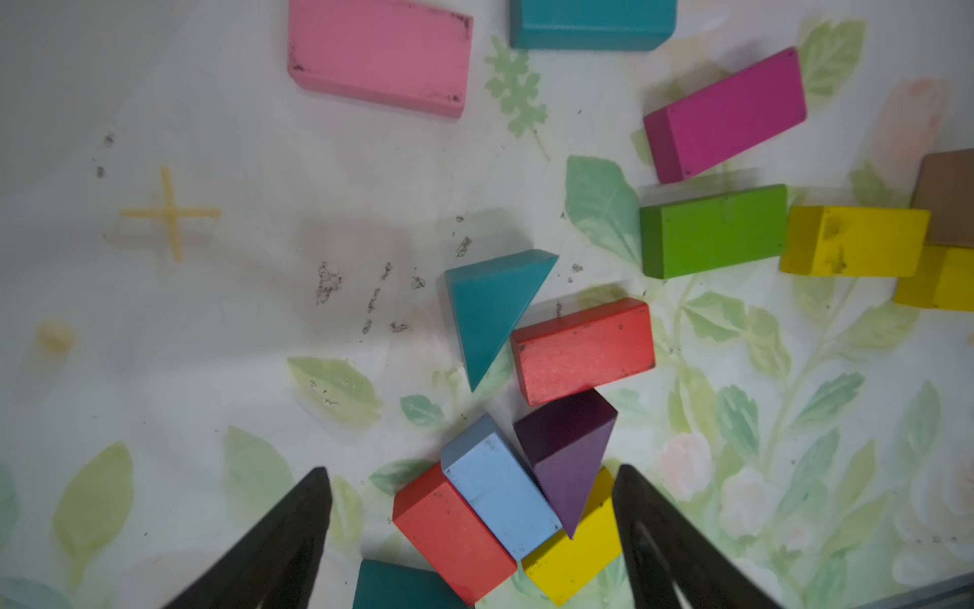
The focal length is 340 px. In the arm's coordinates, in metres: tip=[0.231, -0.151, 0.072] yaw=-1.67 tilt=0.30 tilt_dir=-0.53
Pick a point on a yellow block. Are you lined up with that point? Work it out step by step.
Yellow block: at (854, 242)
Where the gripper would land: (459, 382)
Gap right in the image ≈ 0.181 m
Gap up in the image ≈ 0.058 m
Image right, in the arm's axes = (cos(yaw), sin(yaw)) = (cos(-1.67), sin(-1.67)) = (-0.099, -0.995)
Image up, in the arm's axes = (-sin(yaw), cos(yaw)) = (0.995, -0.099)
Move = gap right × image right + gap up × image up = 0.181 × (-0.099, -0.995) + 0.058 × (0.995, -0.099) = (0.040, -0.186) m
Target = tip + move = (0.231, -0.151) + (0.040, -0.186) = (0.271, -0.337) m
Length of the move = √(0.040² + (-0.186)²) = 0.190 m
Lined up (within 0.02 m)? 0.190 ≥ 0.02, so no
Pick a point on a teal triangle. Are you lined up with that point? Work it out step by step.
Teal triangle: at (495, 286)
Where the gripper would land: (459, 382)
Gap right in the image ≈ 0.012 m
Gap up in the image ≈ 0.046 m
Image right, in the arm's axes = (cos(yaw), sin(yaw)) = (cos(-1.67), sin(-1.67)) = (-0.099, -0.995)
Image up, in the arm's axes = (-sin(yaw), cos(yaw)) = (0.995, -0.099)
Move = gap right × image right + gap up × image up = 0.012 × (-0.099, -0.995) + 0.046 × (0.995, -0.099) = (0.045, -0.016) m
Target = tip + move = (0.231, -0.151) + (0.045, -0.016) = (0.276, -0.167) m
Length of the move = √(0.045² + (-0.016)²) = 0.048 m
Lined up (within 0.02 m)? 0.048 ≥ 0.02, so no
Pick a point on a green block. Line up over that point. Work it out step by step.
Green block: at (708, 233)
Where the gripper would land: (459, 382)
Gap right in the image ≈ 0.107 m
Gap up in the image ≈ 0.063 m
Image right, in the arm's axes = (cos(yaw), sin(yaw)) = (cos(-1.67), sin(-1.67)) = (-0.099, -0.995)
Image up, in the arm's axes = (-sin(yaw), cos(yaw)) = (0.995, -0.099)
Move = gap right × image right + gap up × image up = 0.107 × (-0.099, -0.995) + 0.063 × (0.995, -0.099) = (0.052, -0.113) m
Target = tip + move = (0.231, -0.151) + (0.052, -0.113) = (0.283, -0.264) m
Length of the move = √(0.052² + (-0.113)²) = 0.124 m
Lined up before moving (within 0.02 m)? 0.124 ≥ 0.02, so no
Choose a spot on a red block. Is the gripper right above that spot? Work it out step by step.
Red block: at (590, 347)
Where the gripper would land: (459, 382)
Gap right in the image ≈ 0.057 m
Gap up in the image ≈ 0.018 m
Image right, in the arm's axes = (cos(yaw), sin(yaw)) = (cos(-1.67), sin(-1.67)) = (-0.099, -0.995)
Image up, in the arm's axes = (-sin(yaw), cos(yaw)) = (0.995, -0.099)
Move = gap right × image right + gap up × image up = 0.057 × (-0.099, -0.995) + 0.018 × (0.995, -0.099) = (0.012, -0.058) m
Target = tip + move = (0.231, -0.151) + (0.012, -0.058) = (0.243, -0.209) m
Length of the move = √(0.012² + (-0.058)²) = 0.059 m
Lined up (within 0.02 m)? 0.059 ≥ 0.02, so no
